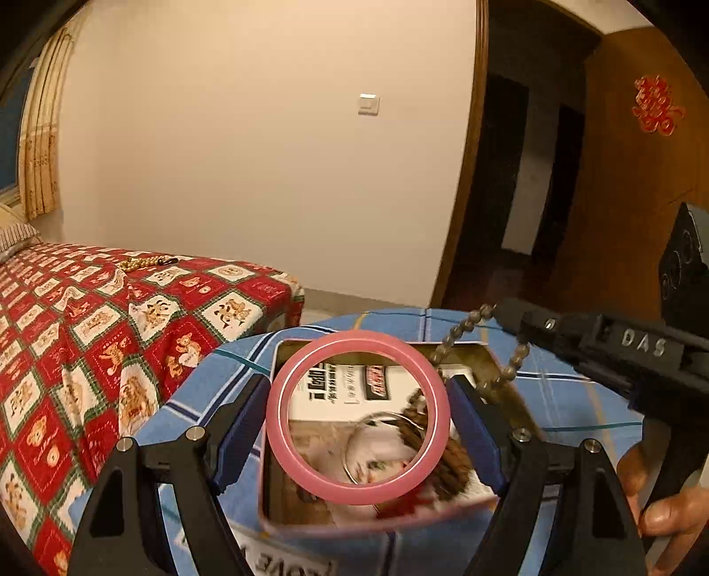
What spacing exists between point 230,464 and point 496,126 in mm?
3079

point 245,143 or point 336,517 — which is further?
point 245,143

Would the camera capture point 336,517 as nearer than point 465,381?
No

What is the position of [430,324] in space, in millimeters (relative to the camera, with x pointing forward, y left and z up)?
(330, -90, -24)

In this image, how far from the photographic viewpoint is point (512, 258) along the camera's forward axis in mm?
2761

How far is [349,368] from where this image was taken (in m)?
0.244

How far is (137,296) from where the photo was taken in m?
0.313

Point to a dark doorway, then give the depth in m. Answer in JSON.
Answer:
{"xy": [523, 177], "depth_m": 2.288}

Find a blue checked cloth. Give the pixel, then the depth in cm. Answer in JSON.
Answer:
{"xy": [576, 399], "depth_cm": 22.9}

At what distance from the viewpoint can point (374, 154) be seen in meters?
1.055

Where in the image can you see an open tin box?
[279,355]

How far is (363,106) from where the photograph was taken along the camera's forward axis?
0.946m

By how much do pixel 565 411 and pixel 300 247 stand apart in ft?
4.152

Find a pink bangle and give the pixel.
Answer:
(310, 470)

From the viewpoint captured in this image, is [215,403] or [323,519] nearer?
[323,519]

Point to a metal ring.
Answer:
(354, 432)

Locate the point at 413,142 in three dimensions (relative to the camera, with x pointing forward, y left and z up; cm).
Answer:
(100.8, -24.2, 70.0)

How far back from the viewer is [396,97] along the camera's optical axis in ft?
2.986

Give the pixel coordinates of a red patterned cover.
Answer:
(89, 332)

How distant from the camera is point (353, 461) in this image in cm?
17.8

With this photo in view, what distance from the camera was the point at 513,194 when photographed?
2398 mm

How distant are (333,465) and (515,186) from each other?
121.66 inches

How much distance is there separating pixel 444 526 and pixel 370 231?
1.206m
